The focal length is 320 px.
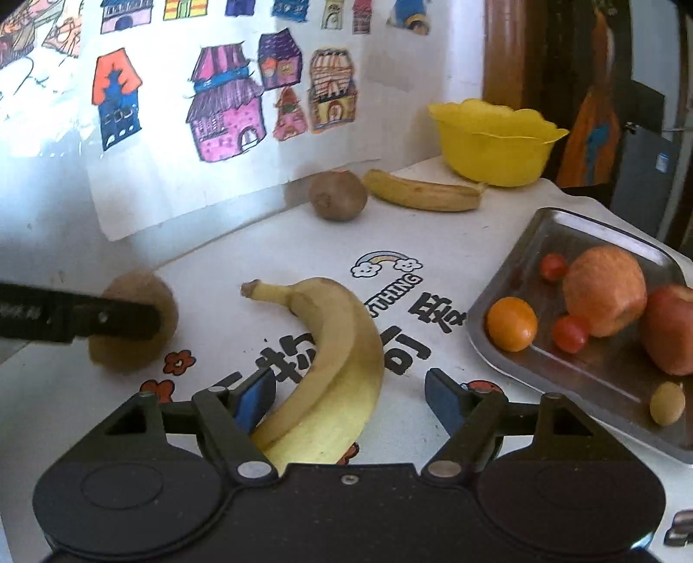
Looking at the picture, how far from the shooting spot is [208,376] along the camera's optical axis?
0.538 ft

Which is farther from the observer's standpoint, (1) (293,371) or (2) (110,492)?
(1) (293,371)

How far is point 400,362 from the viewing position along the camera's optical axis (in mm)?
175

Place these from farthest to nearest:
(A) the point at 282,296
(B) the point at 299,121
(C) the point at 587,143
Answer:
(C) the point at 587,143
(B) the point at 299,121
(A) the point at 282,296

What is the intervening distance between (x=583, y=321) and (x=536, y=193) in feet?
1.06

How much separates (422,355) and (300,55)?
1.007 ft

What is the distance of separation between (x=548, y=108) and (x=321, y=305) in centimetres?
78.1

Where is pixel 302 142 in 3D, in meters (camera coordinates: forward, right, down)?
(0.313, -0.051, -0.166)

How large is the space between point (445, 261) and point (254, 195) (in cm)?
19.4

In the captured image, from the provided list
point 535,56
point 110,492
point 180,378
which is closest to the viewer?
point 110,492

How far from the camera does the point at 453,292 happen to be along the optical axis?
22.5 centimetres

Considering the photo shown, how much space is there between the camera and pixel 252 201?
0.30 metres

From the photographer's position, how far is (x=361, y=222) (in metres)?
0.31

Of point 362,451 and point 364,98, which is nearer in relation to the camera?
point 362,451

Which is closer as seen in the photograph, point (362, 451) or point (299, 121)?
point (362, 451)

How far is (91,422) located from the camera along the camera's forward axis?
0.13 m

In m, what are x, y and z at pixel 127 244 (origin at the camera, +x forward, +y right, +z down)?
(0.221, -0.187, -0.045)

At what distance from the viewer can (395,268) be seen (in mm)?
248

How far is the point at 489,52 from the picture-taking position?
1.320ft

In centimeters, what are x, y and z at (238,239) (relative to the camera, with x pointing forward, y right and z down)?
(28.4, -10.5, -5.5)

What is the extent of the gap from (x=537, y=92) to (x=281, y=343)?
0.71m

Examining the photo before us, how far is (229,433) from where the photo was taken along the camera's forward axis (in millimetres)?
68

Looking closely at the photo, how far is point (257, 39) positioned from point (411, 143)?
0.31 metres
